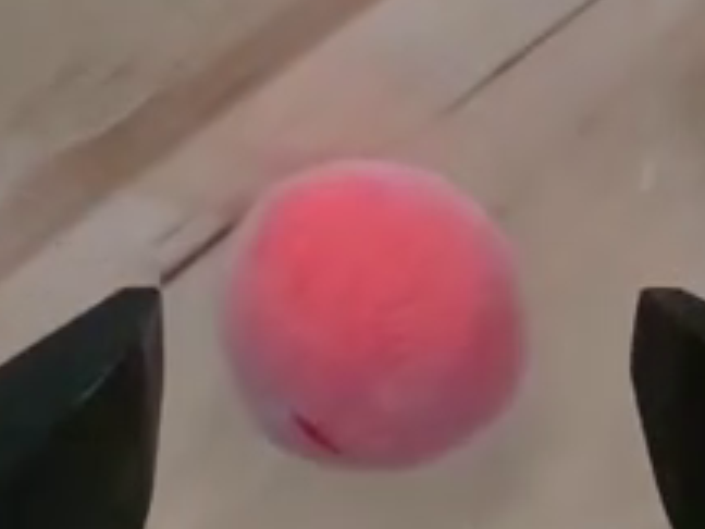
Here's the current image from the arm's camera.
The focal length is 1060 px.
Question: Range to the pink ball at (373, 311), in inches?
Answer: 4.1

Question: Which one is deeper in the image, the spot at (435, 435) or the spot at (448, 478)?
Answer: spot at (448, 478)

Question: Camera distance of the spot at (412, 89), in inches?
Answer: 4.8

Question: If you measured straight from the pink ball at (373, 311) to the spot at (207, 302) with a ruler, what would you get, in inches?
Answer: 1.3

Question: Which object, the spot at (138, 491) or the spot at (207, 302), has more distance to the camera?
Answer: spot at (207, 302)

